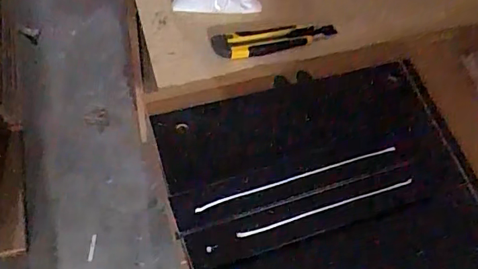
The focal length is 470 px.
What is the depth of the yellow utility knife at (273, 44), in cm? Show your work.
Edges: (211, 46), (337, 33)
True size across the view ≈ 18.1 cm
Size in the image = √((337 − 211)² + (46 − 33)²) = 127 px
Distance = focal length × true size / size in the image = 470 × 18.1 / 127 = 67.0 cm
